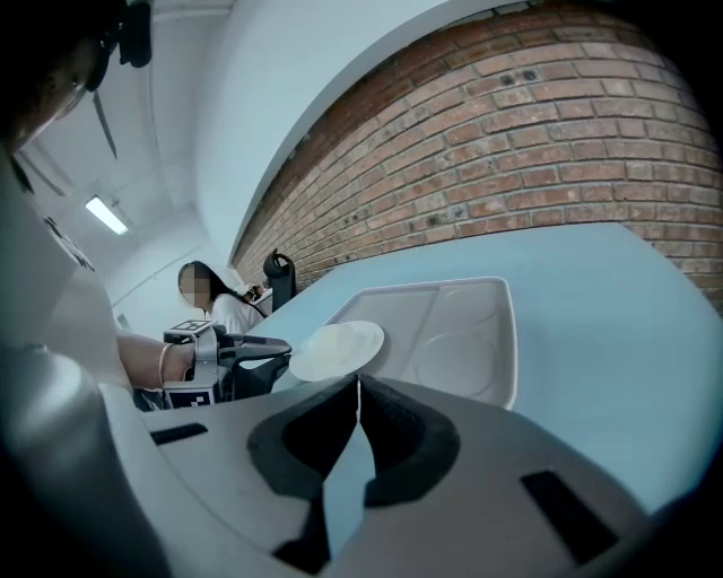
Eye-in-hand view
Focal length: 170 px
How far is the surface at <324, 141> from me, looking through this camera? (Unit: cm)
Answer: The camera is 62.3 centimetres from the surface at <324, 141>.
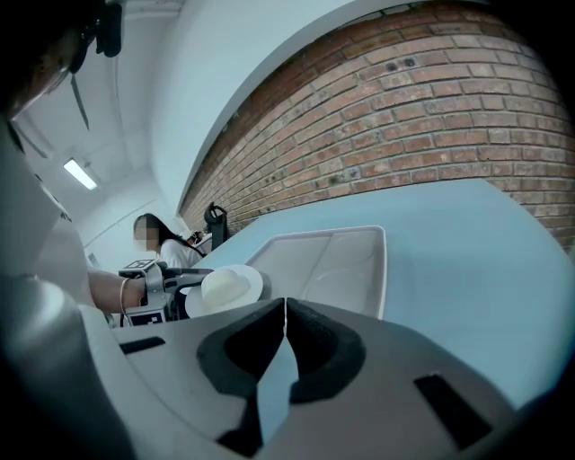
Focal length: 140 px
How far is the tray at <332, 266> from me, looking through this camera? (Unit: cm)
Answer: The camera is 22.4 centimetres from the tray at <332, 266>.
